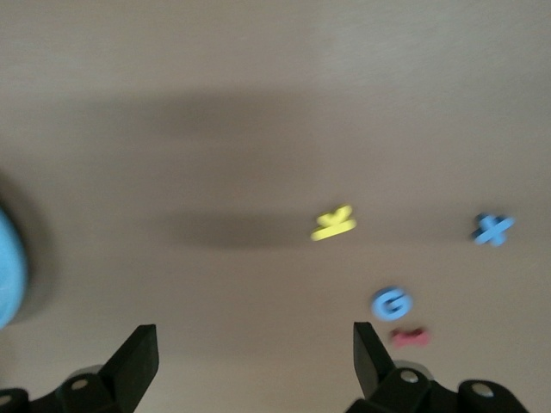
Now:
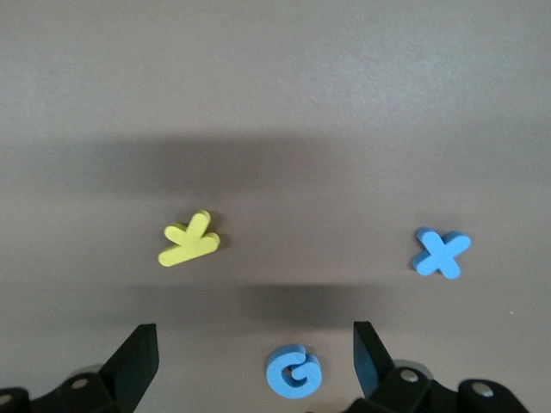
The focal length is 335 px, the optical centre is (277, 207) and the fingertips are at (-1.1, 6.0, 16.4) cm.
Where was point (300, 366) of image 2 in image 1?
[396, 299]
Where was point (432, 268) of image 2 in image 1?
[484, 240]
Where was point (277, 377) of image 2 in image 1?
[378, 308]
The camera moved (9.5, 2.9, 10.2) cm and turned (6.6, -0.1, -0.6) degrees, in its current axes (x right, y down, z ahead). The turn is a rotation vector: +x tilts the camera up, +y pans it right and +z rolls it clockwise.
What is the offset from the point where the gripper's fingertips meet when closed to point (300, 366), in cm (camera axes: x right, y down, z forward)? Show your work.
In image 1: (396, 299)
Lens distortion: small
With the camera's turn undone = (396, 299) rotated by (-6.6, 0.1, 0.6) degrees = (400, 343)
Shift in x = 400 − 300 = 100 px
Pixels from centre = 400 − 277 = 123 px
Depth = (focal length × move right − pixels from centre × move ahead) / shift = (335 × 9.5 − 123 × 10.2) / 100 = (3182.5 − 1254.6) / 100 = 1927.9 / 100 = 19.3 cm
Right of the camera ≈ 1.4 cm
Down from the camera ≈ 9.3 cm
From the fingertips = (right, down, depth) − fingertips = (1.4, 9.3, 19.3) − (-1.1, 6.0, 16.4) = (2.5, 3.3, 2.9) cm
If I closed now, would that point be between the fingertips? no
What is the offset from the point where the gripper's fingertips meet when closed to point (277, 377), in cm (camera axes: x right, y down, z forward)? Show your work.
In image 1: (378, 308)
Lens distortion: small
With the camera's turn undone = (378, 308) rotated by (-6.6, 0.1, 0.6) degrees = (382, 353)
Shift in x = 382 − 277 = 105 px
Pixels from centre = 382 − 277 = 105 px
Depth = (focal length × move right − pixels from centre × move ahead) / shift = (335 × 9.5 − 105 × 10.2) / 105 = (3182.5 − 1071) / 105 = 2111.5 / 105 = 20.1 cm
Right of the camera = (x − centre x) × depth / focal length = (277 − 277) × 20.1 / 335 = 0.0 cm
Down from the camera = (y − centre y) × depth / focal length = (377 − 207) × 20.1 / 335 = 10.2 cm
From the fingertips = (right, down, depth) − fingertips = (0.0, 10.2, 20.1) − (-1.1, 6.0, 16.4) = (1.1, 4.2, 3.7) cm
If I closed now, would that point be between the fingertips? no
